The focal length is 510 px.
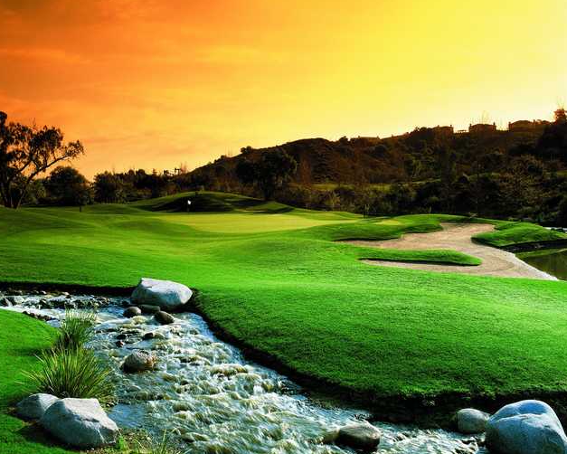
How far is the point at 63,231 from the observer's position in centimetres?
3384

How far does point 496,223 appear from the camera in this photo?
165 feet

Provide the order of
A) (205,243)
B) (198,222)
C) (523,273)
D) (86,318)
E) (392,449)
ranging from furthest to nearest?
1. (198,222)
2. (205,243)
3. (523,273)
4. (86,318)
5. (392,449)

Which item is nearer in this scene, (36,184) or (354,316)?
(354,316)

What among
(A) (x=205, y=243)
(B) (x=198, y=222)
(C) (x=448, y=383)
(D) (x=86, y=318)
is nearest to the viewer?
(C) (x=448, y=383)

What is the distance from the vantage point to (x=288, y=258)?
84.9ft

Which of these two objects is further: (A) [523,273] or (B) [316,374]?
(A) [523,273]

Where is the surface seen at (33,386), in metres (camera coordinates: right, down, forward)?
(-4.29, 2.73, 8.75)

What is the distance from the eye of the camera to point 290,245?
28955 millimetres

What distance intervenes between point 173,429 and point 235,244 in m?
22.5

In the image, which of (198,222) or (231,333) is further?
(198,222)

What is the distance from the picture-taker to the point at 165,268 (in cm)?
2146

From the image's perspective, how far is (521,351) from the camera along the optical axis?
11407mm

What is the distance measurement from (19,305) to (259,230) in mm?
28550

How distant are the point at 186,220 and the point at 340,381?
146 feet

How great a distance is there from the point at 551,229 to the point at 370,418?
48065mm

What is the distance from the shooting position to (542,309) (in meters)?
16.1

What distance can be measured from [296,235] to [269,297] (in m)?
20.2

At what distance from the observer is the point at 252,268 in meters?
23.7

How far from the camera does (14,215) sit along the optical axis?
3704cm

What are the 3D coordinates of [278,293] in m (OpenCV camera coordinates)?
(-0.14, 2.09, 16.11)

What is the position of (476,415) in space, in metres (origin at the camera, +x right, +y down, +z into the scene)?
(3.42, 3.35, 9.09)

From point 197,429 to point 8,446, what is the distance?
2.84 metres
